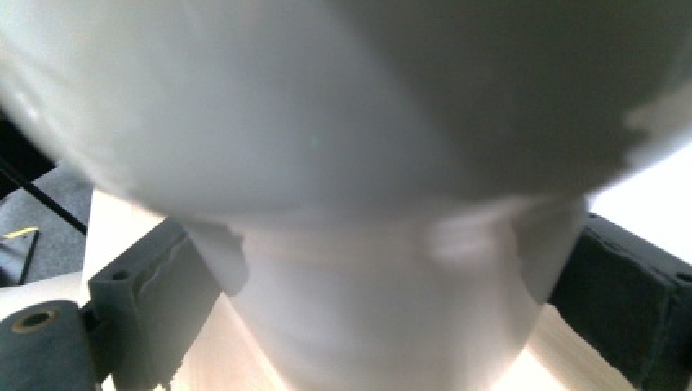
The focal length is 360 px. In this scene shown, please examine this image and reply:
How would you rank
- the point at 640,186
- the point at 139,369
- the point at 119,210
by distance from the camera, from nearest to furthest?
the point at 139,369 < the point at 640,186 < the point at 119,210

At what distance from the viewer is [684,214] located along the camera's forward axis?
0.187m

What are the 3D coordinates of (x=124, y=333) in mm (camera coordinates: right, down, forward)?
(-40, 25, 64)

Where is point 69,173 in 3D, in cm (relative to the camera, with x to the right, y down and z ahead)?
(-128.4, -10.1, 163.7)

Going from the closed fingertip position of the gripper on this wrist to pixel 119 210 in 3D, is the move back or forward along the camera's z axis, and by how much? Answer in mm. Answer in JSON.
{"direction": "forward", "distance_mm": 155}

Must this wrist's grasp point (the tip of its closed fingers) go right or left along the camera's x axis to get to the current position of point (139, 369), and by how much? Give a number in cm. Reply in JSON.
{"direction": "left", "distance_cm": 4.7}

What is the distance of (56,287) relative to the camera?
338mm

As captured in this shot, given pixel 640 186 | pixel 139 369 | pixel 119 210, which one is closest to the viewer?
pixel 139 369

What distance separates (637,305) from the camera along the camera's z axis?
0.065 metres

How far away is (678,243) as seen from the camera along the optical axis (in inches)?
6.86

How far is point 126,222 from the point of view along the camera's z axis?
25.5 centimetres

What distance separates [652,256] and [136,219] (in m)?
0.284

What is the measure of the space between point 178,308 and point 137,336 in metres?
0.010

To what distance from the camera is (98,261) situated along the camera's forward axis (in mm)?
227

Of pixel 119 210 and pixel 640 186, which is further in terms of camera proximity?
pixel 119 210

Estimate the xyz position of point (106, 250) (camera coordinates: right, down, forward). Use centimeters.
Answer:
(-15.9, 3.7, 23.5)

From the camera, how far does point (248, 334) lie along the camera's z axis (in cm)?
17.5

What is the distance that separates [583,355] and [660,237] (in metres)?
0.080

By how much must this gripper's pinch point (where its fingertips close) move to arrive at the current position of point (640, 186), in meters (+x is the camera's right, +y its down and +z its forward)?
(0.165, -0.012, 0.095)

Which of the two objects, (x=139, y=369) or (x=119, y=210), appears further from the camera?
(x=119, y=210)

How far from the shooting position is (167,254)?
0.232ft

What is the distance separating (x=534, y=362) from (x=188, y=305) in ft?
0.471

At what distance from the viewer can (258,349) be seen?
0.169 metres

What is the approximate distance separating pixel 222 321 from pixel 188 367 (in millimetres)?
25

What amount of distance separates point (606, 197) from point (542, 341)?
0.336 ft
